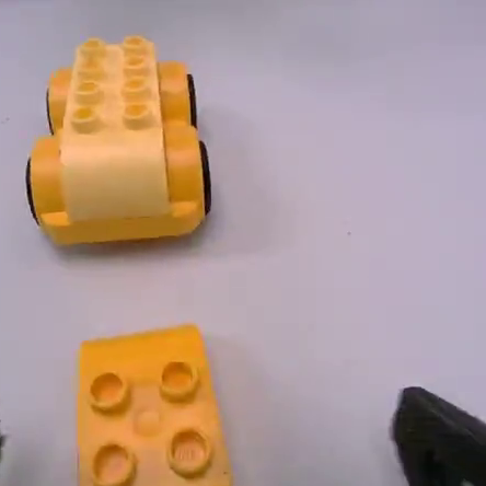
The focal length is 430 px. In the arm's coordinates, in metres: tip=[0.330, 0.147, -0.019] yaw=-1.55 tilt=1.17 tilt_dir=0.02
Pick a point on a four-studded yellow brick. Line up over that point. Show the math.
Four-studded yellow brick: at (155, 429)
Spot straight below the gripper: (198, 416)
Offset right in the image ≈ -0.009 m
Offset up in the image ≈ -0.003 m
Image right, in the arm's axes = (cos(yaw), sin(yaw)) = (cos(-1.55), sin(-1.55)) = (0.021, -1.000)
Image up, in the arm's axes = (-sin(yaw), cos(yaw)) = (1.000, 0.021)
Move = offset right × image right + offset up × image up = -0.009 × (0.021, -1.000) + (-0.003) × (1.000, 0.021) = (-0.003, 0.009) m
Target = tip + move = (0.330, 0.147) + (-0.003, 0.009) = (0.327, 0.156) m
Length of the move = √((-0.003)² + 0.009²) = 0.009 m
Already lined up (within 0.02 m)? 0.009 < 0.02, so yes
